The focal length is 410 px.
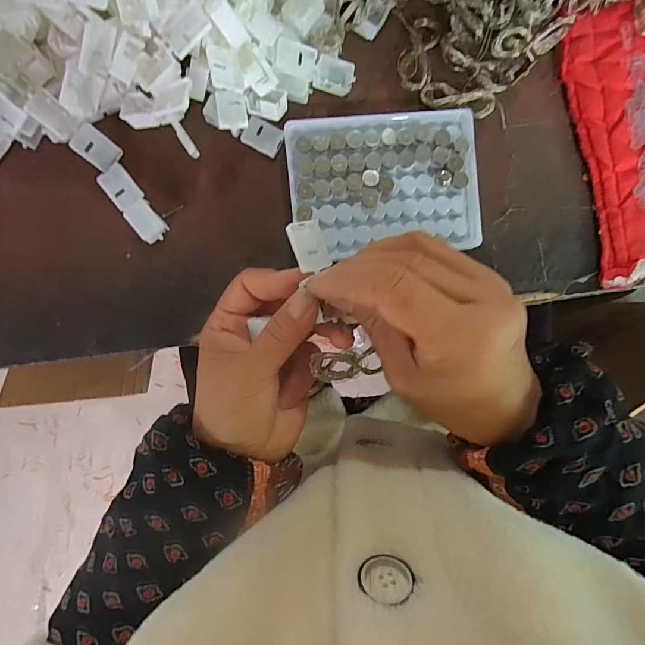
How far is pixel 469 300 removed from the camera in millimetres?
177

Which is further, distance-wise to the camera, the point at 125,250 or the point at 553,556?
the point at 125,250

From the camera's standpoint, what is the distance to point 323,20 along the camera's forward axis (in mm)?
279

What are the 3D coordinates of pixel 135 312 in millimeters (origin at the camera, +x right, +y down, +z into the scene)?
(-132, -7, 294)

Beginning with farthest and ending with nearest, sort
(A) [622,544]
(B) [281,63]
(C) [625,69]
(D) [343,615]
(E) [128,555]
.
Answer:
(C) [625,69]
(B) [281,63]
(E) [128,555]
(A) [622,544]
(D) [343,615]

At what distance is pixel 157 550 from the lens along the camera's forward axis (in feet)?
0.772

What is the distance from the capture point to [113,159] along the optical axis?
0.286 m

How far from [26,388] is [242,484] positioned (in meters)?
0.722

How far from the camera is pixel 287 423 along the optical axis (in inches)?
9.81

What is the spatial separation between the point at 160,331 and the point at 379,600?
0.215 m

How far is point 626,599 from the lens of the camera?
174 mm

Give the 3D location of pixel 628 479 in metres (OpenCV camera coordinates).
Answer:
(0.158, 0.081, 0.209)

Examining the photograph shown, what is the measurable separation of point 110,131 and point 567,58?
0.329 metres

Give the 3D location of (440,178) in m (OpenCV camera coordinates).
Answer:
(0.082, -0.100, 0.286)

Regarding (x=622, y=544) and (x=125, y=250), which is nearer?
(x=622, y=544)

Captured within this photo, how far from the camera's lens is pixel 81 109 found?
10.35 inches

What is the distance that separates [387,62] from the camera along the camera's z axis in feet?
0.969

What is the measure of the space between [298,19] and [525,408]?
271 mm

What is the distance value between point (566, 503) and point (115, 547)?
0.258m

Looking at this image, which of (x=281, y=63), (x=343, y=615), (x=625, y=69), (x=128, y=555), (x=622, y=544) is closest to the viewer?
(x=343, y=615)

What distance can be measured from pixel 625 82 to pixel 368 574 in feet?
1.220

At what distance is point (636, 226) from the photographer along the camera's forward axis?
1.000 ft

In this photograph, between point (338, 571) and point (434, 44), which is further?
point (434, 44)
